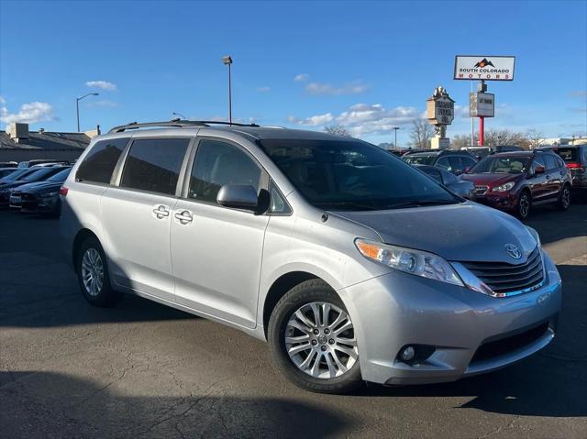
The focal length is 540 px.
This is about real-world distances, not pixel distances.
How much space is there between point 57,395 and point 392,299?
2.44 metres

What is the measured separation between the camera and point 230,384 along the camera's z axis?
391 centimetres

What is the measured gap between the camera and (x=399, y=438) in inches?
124

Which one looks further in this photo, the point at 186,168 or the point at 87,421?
the point at 186,168

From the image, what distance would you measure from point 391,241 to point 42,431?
95.4 inches

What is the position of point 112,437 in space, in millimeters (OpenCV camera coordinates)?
(-1072, 1291, 3172)

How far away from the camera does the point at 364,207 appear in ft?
12.9

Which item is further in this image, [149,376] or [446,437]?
[149,376]

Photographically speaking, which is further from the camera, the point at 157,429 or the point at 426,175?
the point at 426,175

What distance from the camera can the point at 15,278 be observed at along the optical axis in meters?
7.44

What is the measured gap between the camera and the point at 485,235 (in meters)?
3.68

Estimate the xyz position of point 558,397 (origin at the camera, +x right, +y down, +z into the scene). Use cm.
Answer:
(180, 121, 365)

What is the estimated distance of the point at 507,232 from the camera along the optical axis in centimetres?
388

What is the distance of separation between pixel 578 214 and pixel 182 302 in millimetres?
12442

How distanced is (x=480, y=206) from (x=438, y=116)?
160ft

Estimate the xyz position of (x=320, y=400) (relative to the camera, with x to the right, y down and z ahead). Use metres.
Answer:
(0.18, 1.22, 3.61)

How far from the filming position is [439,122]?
51.3 metres

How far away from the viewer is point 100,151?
19.5ft

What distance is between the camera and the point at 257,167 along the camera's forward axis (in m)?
4.20

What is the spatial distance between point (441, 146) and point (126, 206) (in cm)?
4571

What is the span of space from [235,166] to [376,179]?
3.91ft

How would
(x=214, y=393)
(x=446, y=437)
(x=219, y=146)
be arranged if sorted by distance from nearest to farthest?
(x=446, y=437), (x=214, y=393), (x=219, y=146)

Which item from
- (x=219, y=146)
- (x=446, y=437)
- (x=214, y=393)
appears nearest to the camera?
(x=446, y=437)
